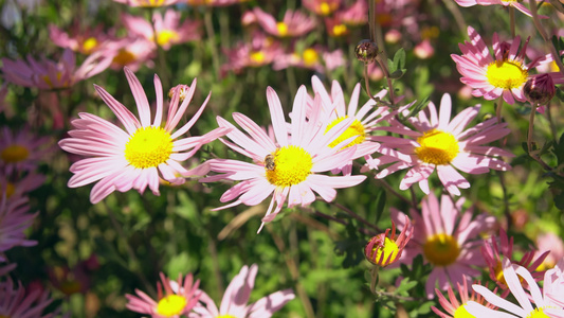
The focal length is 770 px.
i need the depth for the daisy-like bloom seen at x=133, y=144
Give it in centimeters. Digits only. 30.6
What's the camera depth reading for the unopened bud seen at x=540, y=89? Give it in centimeters. Digits only. 27.0
What is the Euclidean distance between the bright yellow stamen seen at x=148, y=147 and the daisy-like bloom seen at x=133, y=144? Give it in centimeters. Digits only. 0.8
How far apart are the yellow disc floret seen at x=289, y=166 and the unopened bud seen at x=540, y=89 in real space, point to point? Give it in centimeters. Digits only. 9.6
Please report the distance between the lens and the bright yellow stamen seen at x=148, y=147. Give it in centimeters. Digits only. 30.2
